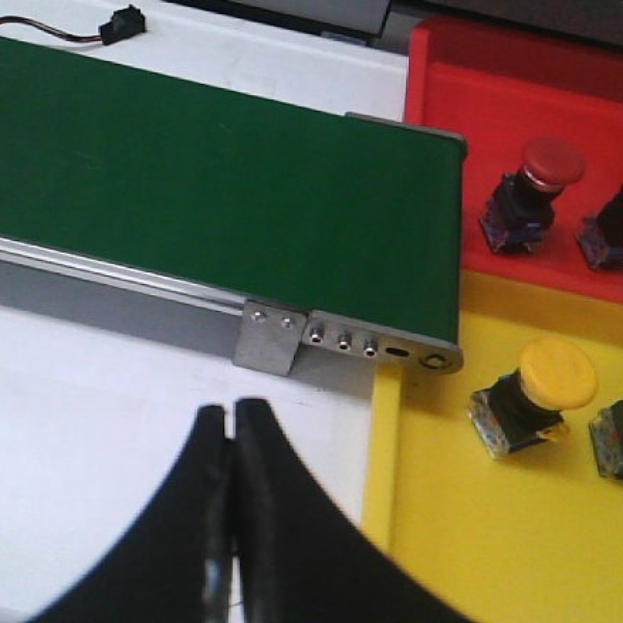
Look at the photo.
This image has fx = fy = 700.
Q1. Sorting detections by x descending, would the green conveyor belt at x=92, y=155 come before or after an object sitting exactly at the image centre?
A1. after

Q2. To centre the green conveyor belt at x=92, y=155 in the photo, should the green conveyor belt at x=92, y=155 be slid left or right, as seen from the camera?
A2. right

